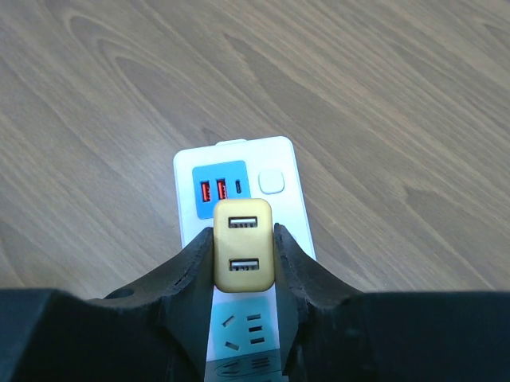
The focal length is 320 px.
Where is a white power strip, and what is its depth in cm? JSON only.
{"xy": [243, 329], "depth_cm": 17.7}
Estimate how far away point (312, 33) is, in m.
0.26
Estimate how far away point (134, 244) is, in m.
0.22
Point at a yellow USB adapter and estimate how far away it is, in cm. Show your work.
Location: (243, 220)
Edges: (243, 199), (243, 291)
Apparent size = 291 - 199 = 92 px
Actual size ~ 3.9 cm
Distance from the camera = focal length * actual size / apparent size = 320 * 3.9 / 92 = 13.6 cm
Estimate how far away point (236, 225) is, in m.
0.14
